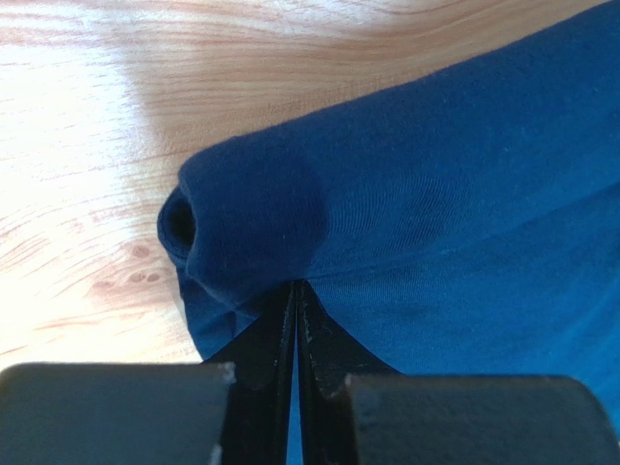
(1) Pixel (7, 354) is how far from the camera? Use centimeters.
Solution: Roughly 14.7 cm.
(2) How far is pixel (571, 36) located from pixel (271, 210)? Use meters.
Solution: Roughly 0.105 m in a straight line.
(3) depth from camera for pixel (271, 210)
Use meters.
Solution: 0.120 m or so.
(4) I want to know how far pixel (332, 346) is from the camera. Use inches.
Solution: 3.5 in.
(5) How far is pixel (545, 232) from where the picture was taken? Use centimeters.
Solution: That's 17.1 cm.
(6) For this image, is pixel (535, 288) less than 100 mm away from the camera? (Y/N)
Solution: N
